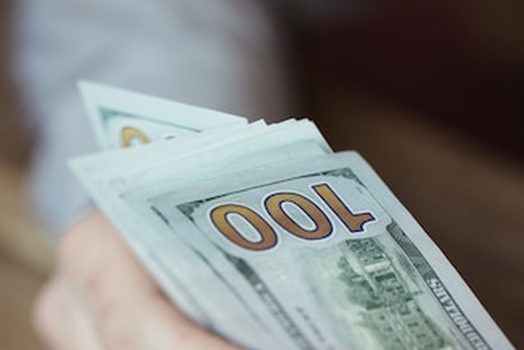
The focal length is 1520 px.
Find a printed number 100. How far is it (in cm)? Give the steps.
Pixel: (285, 220)
Endpoints: (215, 226), (369, 212)
Span in the image = √((369 - 215)² + (226 - 212)²) = 155 px
Actual span ≈ 3.9 cm
Distance from the camera = focal length · actual span / span in the image = 1520 · 3.9 / 155 = 38.2 cm
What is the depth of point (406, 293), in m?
0.392
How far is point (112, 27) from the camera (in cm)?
55.8
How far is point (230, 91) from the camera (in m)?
0.520
